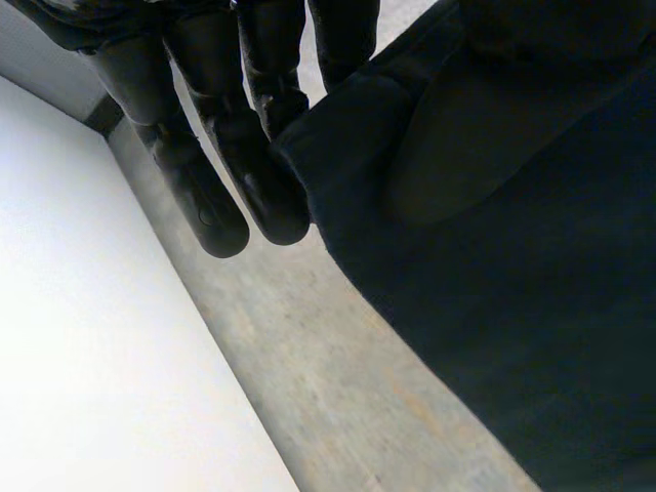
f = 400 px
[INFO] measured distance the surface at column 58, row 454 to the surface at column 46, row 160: 56.4 cm
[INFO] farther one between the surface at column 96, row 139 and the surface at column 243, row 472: the surface at column 96, row 139
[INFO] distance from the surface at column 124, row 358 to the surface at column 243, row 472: 22.4 cm
